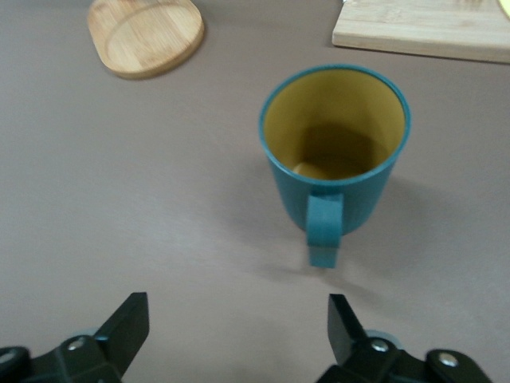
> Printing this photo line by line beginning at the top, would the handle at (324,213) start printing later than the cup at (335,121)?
yes
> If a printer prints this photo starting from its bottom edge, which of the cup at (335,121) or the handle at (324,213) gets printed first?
the handle
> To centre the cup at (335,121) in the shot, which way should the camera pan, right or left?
right
